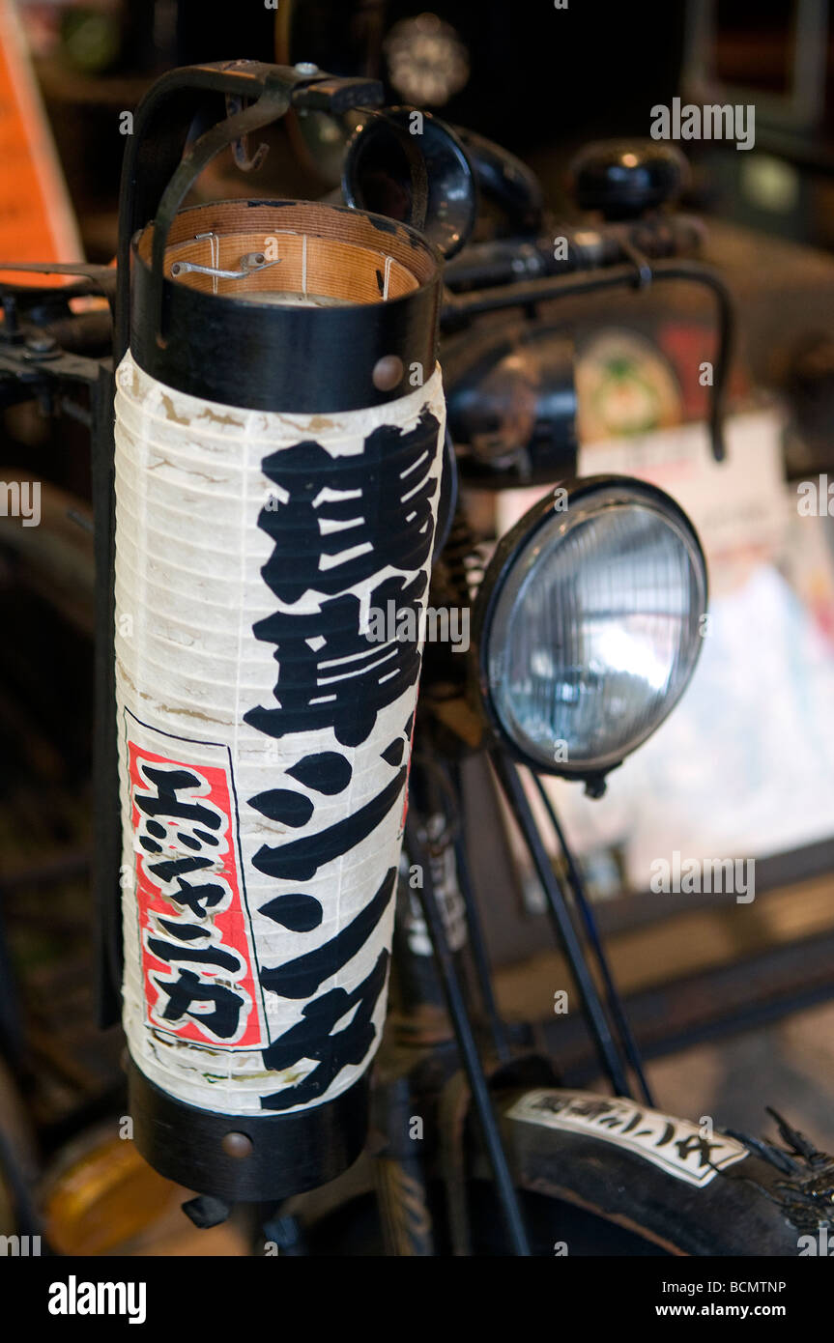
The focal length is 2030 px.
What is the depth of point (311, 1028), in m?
0.747
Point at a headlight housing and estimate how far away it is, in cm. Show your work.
Position in the image: (589, 623)
Opposite edges: (550, 771), (630, 481)
Size in the image = √((630 − 550)² + (771 − 481)²) = 301 px
Actual size ≈ 12.1 cm
Depth = focal length × actual size ÷ size in the image = 2030 × 12.1 ÷ 301 = 81.6 cm
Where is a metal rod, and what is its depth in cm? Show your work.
Position in the image: (471, 1059)
Opposite edges: (410, 825), (523, 1256)
Size in the image = √((523 − 410)² + (1256 − 825)²) = 446 px
Actual size ≈ 18.9 cm
Depth = focal length × actual size ÷ size in the image = 2030 × 18.9 ÷ 446 = 86.0 cm
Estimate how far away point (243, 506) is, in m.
0.658
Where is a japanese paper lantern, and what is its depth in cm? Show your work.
Position in the image: (271, 671)
Opposite edges: (244, 1195), (283, 202)
Size in the image = √((283 − 244)² + (1195 − 202)²) = 994 px
Actual size ≈ 34.2 cm
Depth = focal length × actual size ÷ size in the image = 2030 × 34.2 ÷ 994 = 69.8 cm
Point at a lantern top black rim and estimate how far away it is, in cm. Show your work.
Position in the image: (289, 332)
Opposite edges: (130, 310), (437, 310)
Size in the image = 437 − 130 = 307 px
Actual size ≈ 9.9 cm
Depth = focal length × actual size ÷ size in the image = 2030 × 9.9 ÷ 307 = 65.5 cm
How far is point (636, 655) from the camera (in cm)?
82.6
